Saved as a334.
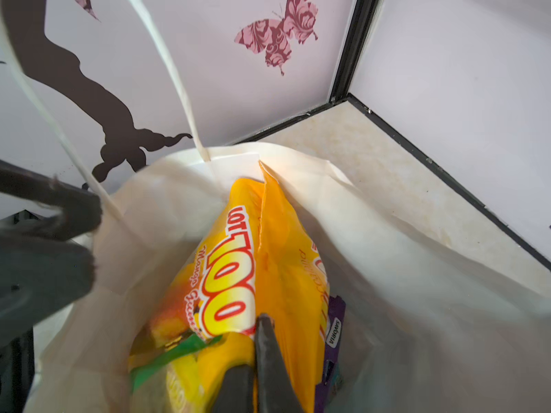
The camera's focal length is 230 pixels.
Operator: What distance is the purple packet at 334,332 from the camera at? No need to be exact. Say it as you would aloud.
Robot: Twenty centimetres
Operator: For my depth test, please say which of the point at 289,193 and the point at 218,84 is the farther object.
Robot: The point at 218,84
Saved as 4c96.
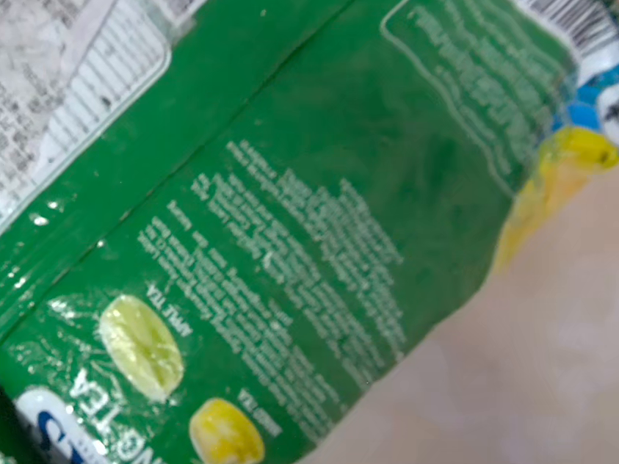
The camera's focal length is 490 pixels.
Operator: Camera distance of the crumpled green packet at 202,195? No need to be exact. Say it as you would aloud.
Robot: Nine centimetres
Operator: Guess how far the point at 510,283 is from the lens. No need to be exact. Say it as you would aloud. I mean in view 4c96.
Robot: Fourteen centimetres
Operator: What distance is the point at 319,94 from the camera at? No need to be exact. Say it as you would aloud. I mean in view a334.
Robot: Sixty-one centimetres
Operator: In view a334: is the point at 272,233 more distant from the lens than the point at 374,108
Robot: No
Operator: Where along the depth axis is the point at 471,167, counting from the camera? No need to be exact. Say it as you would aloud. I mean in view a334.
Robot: Forty-seven centimetres
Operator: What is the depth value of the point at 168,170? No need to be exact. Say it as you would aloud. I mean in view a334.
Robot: Fourteen centimetres
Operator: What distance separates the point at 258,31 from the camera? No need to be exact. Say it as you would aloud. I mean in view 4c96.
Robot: Nine centimetres
